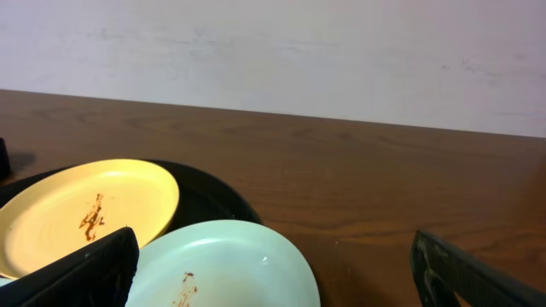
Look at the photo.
- Euclidean distance to the pale yellow plate at <51, 212> from fingertips: 0.34 m.
